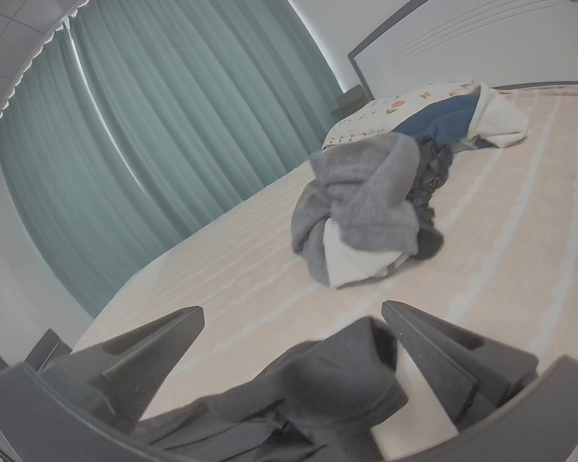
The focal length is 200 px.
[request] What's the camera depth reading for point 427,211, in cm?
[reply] About 22.0 cm
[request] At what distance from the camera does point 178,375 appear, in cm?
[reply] About 23.2 cm
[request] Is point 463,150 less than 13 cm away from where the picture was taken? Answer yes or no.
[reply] No
